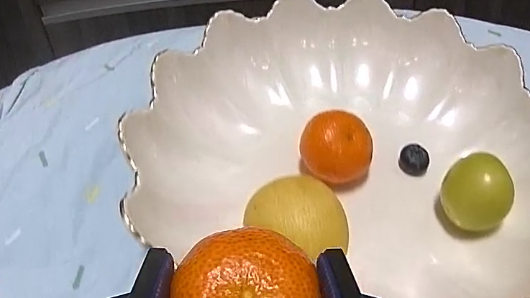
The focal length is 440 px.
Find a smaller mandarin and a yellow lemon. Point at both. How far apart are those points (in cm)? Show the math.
Smaller mandarin: pixel (336, 147), depth ≈ 26.2 cm
Yellow lemon: pixel (308, 214), depth ≈ 21.2 cm
Gap across the image ≈ 4.1 cm
Depth gap = 26.2 - 21.2 = 5.0 cm
Distance = √(gap across the image² + depth gap²) = √(4.1² + 5.0²) = 6.5 cm
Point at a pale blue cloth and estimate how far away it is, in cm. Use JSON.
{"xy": [20, 206], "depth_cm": 28.4}
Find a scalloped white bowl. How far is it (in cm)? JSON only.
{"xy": [502, 120], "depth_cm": 27.5}
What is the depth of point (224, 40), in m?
0.315
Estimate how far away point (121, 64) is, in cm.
39.0
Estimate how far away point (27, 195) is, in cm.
29.1
